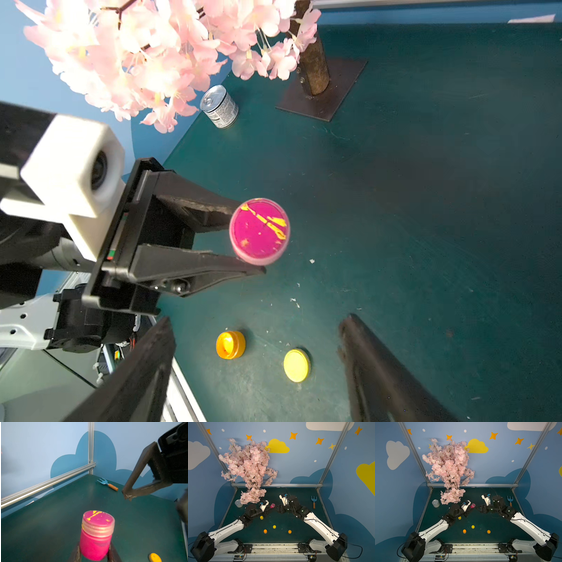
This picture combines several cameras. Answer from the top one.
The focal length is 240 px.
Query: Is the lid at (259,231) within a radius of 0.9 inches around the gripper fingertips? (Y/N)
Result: N
